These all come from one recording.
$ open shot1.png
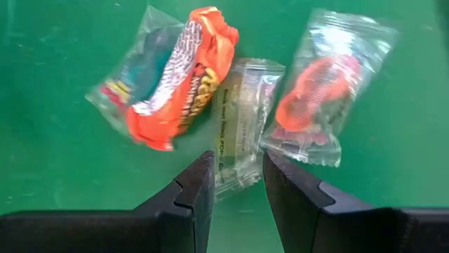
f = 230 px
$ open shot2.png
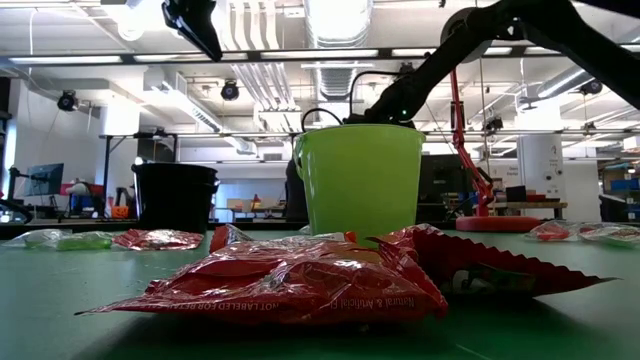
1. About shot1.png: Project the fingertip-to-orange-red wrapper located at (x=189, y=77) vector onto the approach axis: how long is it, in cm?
2.1cm in the pointing direction.
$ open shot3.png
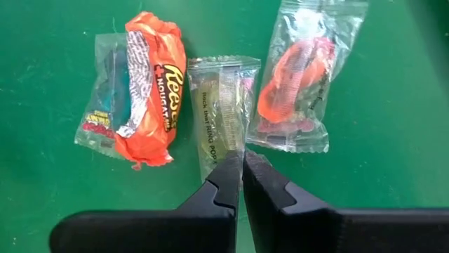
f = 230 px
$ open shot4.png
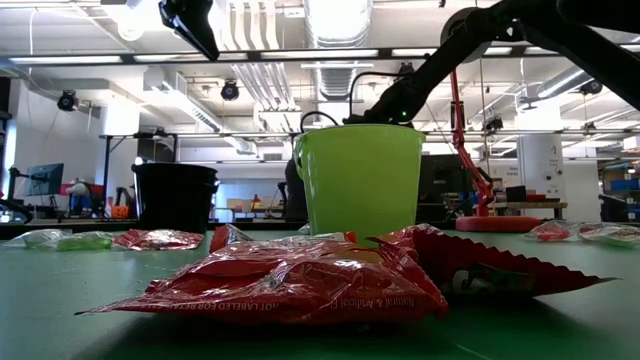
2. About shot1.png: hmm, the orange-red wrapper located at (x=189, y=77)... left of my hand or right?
Left, judging by the image.
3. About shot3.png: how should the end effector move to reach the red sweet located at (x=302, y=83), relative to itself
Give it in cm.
Move 2.6cm right, 3.6cm up and 1.1cm forward.
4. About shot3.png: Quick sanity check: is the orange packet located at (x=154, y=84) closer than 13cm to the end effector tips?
yep
